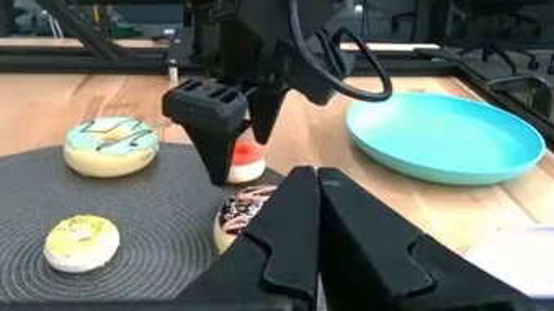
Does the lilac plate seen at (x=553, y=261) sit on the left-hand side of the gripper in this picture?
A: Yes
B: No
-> B
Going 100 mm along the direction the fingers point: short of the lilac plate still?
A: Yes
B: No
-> A
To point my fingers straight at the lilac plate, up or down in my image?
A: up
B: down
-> B
